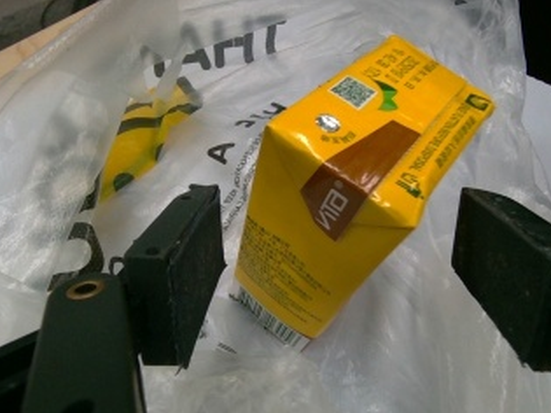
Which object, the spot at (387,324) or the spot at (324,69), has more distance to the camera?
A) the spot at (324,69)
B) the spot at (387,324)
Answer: A
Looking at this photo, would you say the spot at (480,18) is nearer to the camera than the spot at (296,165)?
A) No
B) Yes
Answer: A
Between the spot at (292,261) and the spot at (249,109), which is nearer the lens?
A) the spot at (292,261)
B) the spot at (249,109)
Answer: A
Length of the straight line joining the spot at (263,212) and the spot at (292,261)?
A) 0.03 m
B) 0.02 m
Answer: B
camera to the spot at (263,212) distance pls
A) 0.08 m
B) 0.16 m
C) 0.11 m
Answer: C
